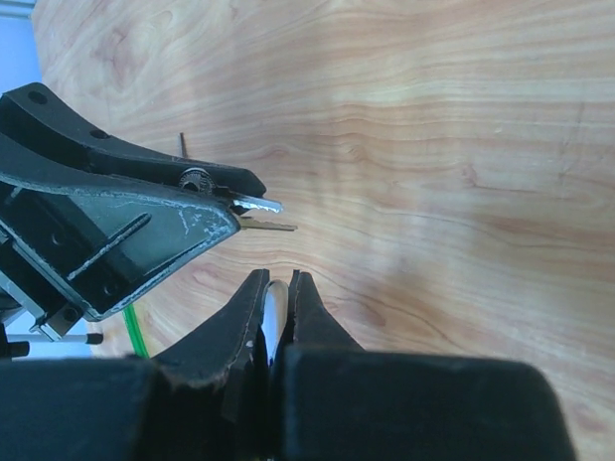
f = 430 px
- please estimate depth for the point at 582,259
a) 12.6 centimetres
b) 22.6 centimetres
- a
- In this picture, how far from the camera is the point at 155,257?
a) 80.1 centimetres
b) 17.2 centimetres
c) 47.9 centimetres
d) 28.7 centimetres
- b
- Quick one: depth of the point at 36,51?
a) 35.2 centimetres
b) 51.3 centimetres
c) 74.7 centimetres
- c
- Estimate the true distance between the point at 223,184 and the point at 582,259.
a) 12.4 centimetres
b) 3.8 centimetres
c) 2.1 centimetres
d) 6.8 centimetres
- a
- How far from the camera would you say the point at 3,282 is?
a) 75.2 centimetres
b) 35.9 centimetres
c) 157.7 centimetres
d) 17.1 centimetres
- d
